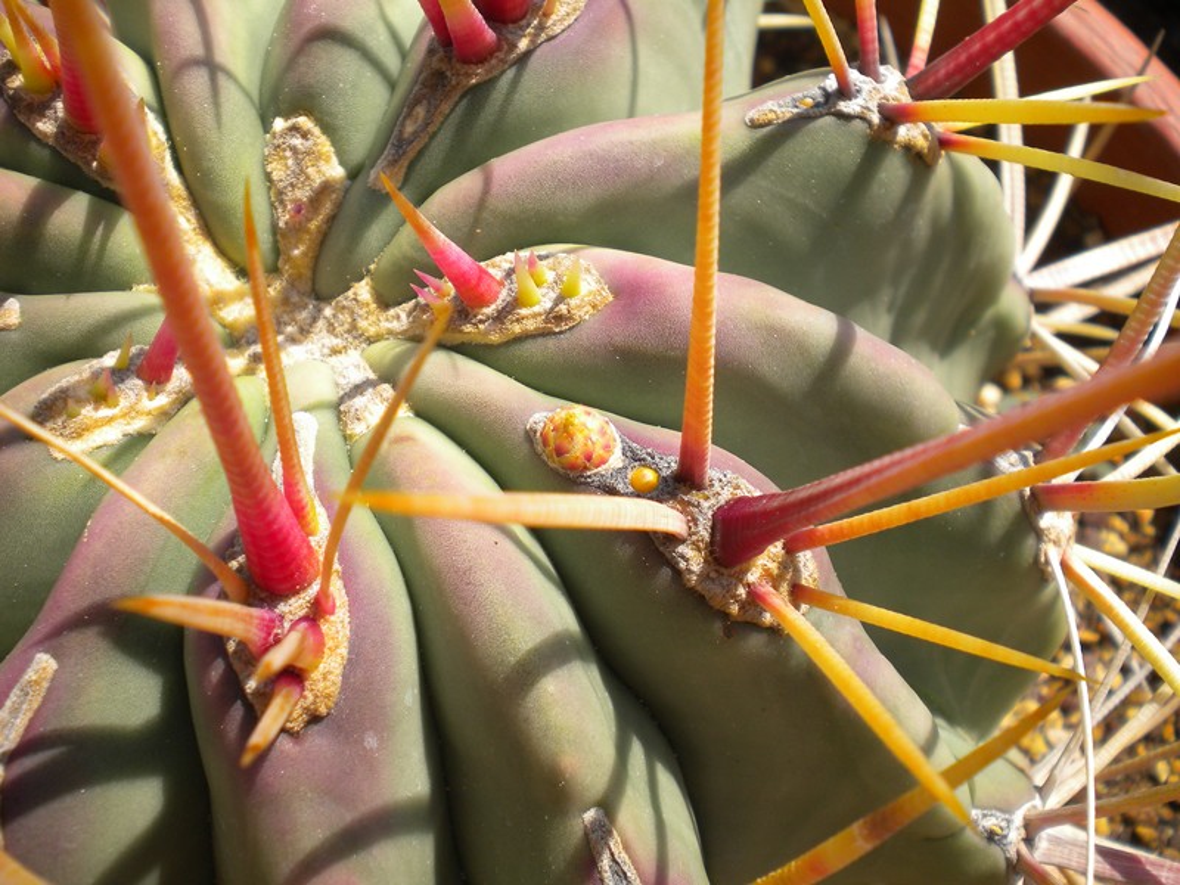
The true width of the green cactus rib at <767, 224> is 0.8 inches.
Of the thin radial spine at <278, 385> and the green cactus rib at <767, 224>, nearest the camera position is the thin radial spine.
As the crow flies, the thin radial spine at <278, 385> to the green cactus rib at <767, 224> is 2.3 inches.
